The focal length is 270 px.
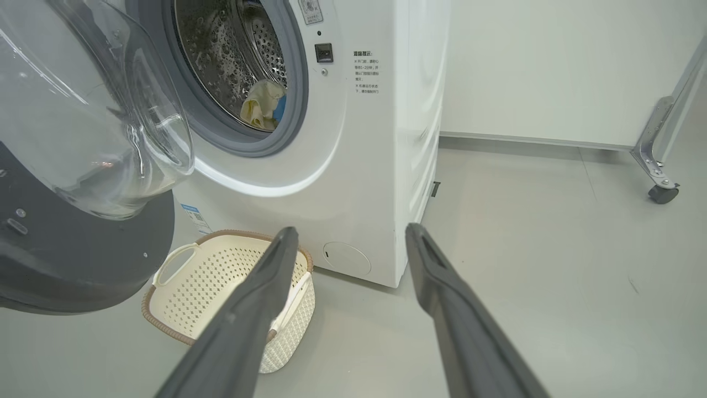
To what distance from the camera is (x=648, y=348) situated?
0.45 meters

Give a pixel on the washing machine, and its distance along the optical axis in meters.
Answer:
(359,166), 0.400 meters

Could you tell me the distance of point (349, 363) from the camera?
0.49m

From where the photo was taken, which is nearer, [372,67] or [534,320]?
[372,67]

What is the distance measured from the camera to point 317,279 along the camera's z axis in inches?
25.19

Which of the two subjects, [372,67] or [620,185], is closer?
[372,67]

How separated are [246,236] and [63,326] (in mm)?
521

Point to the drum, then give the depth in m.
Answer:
(232, 50), 0.642 m

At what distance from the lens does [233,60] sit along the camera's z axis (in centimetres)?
64.4

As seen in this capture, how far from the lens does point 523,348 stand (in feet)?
1.56

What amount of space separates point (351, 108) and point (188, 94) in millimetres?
358

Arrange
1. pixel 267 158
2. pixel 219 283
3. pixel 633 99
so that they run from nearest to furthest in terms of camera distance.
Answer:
pixel 267 158, pixel 219 283, pixel 633 99

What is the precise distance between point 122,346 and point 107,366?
0.134ft

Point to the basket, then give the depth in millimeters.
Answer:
(221, 276), 635 millimeters

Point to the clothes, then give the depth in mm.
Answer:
(259,108), 583 mm

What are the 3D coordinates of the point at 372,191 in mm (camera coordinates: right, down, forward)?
(31, -8, 421)

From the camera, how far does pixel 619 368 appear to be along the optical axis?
1.411ft

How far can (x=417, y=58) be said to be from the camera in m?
0.37

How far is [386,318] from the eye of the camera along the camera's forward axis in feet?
1.80

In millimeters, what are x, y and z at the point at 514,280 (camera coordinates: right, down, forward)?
(351, 182, 588)

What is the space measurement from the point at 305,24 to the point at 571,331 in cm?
66.7
